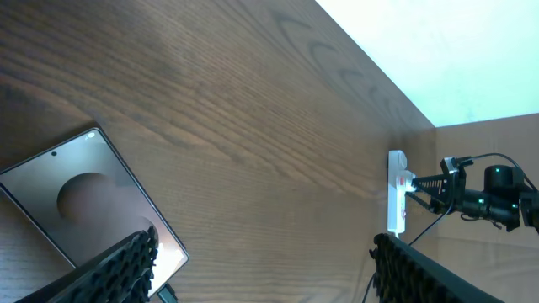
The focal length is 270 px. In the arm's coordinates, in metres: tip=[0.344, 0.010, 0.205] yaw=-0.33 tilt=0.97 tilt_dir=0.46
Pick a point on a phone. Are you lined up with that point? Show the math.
Phone: at (73, 188)
Where the gripper would land if lowered vertically: (101, 217)
Offset right in the image: about -0.023 m
Offset up in the image: about 0.024 m
Image right, in the arm's axes = (cos(yaw), sin(yaw)) = (cos(-0.33), sin(-0.33)) = (0.946, -0.324)
Image up, in the arm's axes = (-sin(yaw), cos(yaw)) = (0.324, 0.946)
Move = offset right * image right + offset up * image up = -0.023 * (0.946, -0.324) + 0.024 * (0.324, 0.946) = (-0.014, 0.030) m
Target = tip + move = (0.344, 0.010) + (-0.014, 0.030) = (0.330, 0.040) m
Distance to move = sqrt((-0.014)^2 + 0.030^2) = 0.033 m
Lined up (within 0.02 m)? 0.033 >= 0.02, so no
